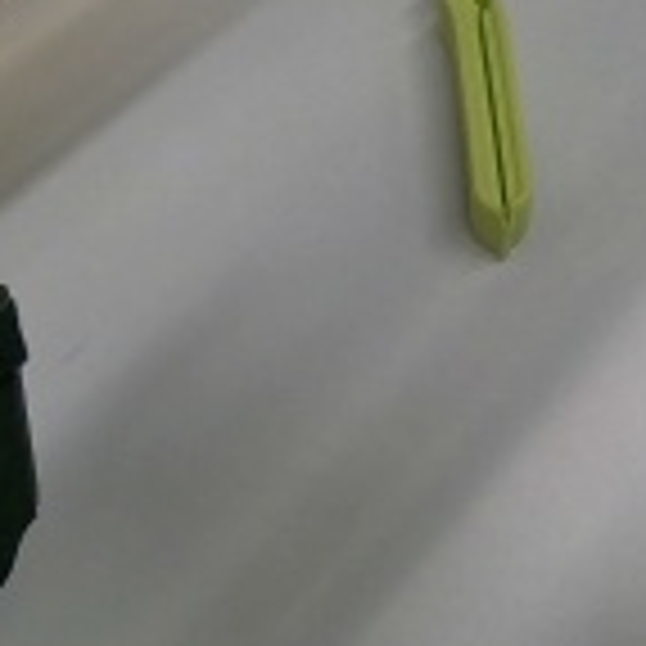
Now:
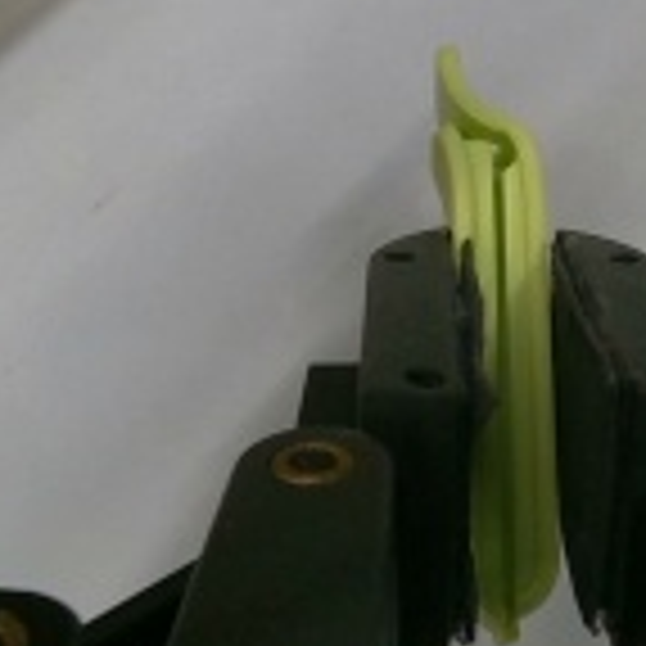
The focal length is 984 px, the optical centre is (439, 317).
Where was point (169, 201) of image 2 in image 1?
[135, 354]
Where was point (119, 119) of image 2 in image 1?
[91, 280]
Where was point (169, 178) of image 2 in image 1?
[136, 334]
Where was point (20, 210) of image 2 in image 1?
out of view
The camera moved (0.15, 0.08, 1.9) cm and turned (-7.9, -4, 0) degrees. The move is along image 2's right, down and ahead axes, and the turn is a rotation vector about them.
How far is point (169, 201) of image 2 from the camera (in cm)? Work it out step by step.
Match in image 1: (135, 354)
Lens distortion: small
With the camera's turn undone = (135, 354) rotated by (7.9, 4, 0) degrees = (208, 219)
Shift in x = 208 - 169 = 39 px
Pixels from centre = 208 - 439 = -231 px
Depth = (focal length * move right - pixels from centre * move ahead) / shift = (984 * 0.15 - (-231) * 1.9) / 39 = (147.6 - (-438.9)) / 39 = 586.5 / 39 = 15.0 cm
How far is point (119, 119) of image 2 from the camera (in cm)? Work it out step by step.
Match in image 1: (91, 280)
Lens distortion: small
With the camera's turn undone = (91, 280) rotated by (7.9, 4, 0) degrees = (162, 145)
Shift in x = 162 - 119 = 43 px
Pixels from centre = 162 - 439 = -277 px
Depth = (focal length * move right - pixels from centre * move ahead) / shift = (984 * 0.15 - (-277) * 1.9) / 43 = (147.6 - (-526.3)) / 43 = 673.9 / 43 = 15.7 cm
